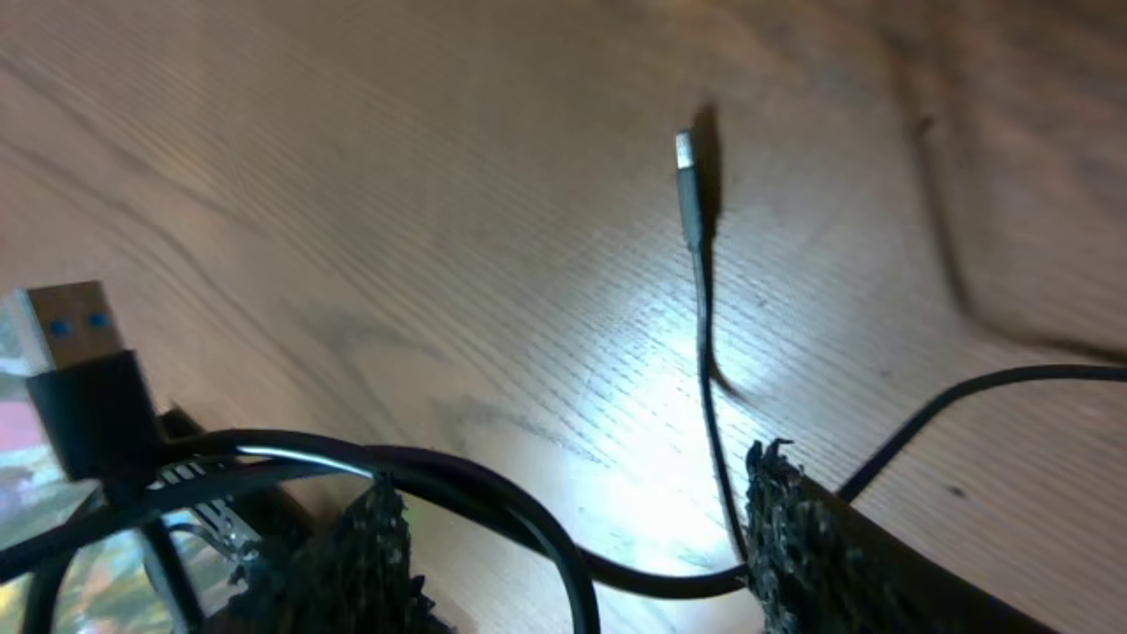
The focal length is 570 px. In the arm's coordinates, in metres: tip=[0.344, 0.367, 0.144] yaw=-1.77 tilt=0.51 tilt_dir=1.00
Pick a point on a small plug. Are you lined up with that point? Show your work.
Small plug: at (691, 176)
Going straight down, the gripper lands at: (737, 318)
Gap right in the image ≈ -0.019 m
Gap up in the image ≈ 0.054 m
Image right, in the arm's axes = (cos(yaw), sin(yaw)) = (cos(-1.77), sin(-1.77)) = (-0.198, -0.980)
Image up, in the arm's axes = (-sin(yaw), cos(yaw)) = (0.980, -0.198)
Move = gap right · image right + gap up · image up = -0.019 · (-0.198, -0.980) + 0.054 · (0.980, -0.198) = (0.057, 0.008) m
Goal = tip + move = (0.344, 0.367) + (0.057, 0.008) = (0.401, 0.375) m
Length of the move = √(0.057² + 0.008²) = 0.058 m
Lined up (within 0.02 m)? 0.058 ≥ 0.02, so no
